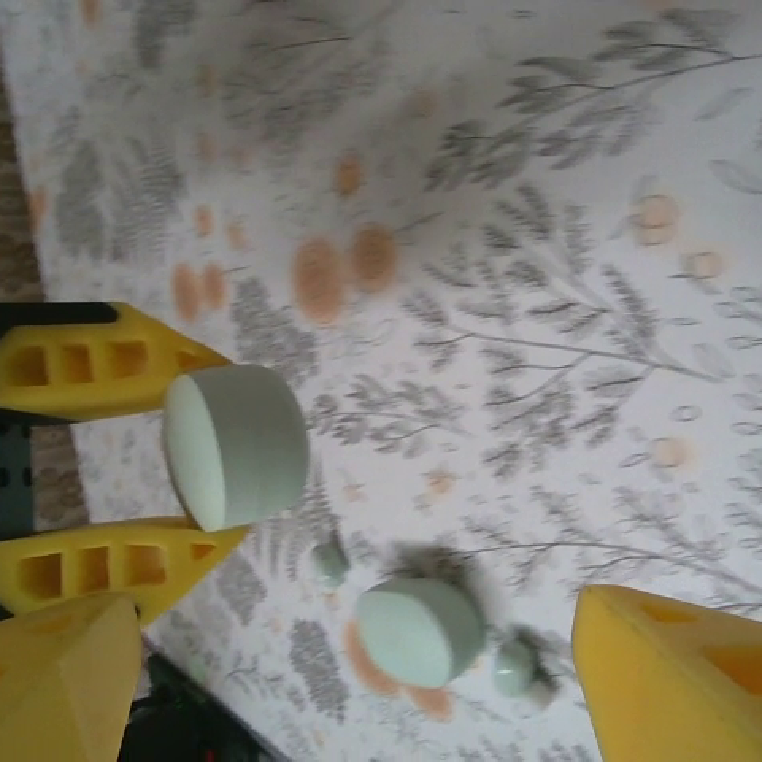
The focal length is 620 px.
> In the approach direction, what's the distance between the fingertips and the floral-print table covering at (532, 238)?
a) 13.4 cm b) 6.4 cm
a) 13.4 cm
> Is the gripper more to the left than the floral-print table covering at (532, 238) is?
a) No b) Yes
b) Yes
